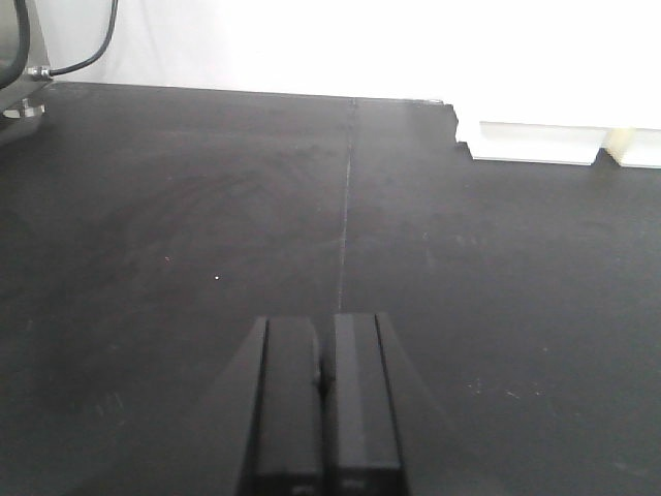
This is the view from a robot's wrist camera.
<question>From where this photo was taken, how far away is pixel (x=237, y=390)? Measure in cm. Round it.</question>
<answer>That's 9 cm.</answer>
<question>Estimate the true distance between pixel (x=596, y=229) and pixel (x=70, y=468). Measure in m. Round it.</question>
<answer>~0.44 m</answer>
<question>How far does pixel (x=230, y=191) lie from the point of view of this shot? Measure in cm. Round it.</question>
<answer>Around 50 cm.</answer>
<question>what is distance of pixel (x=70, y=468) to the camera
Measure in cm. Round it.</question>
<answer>Looks like 25 cm.</answer>
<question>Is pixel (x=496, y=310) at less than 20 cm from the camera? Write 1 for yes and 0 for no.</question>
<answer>0</answer>
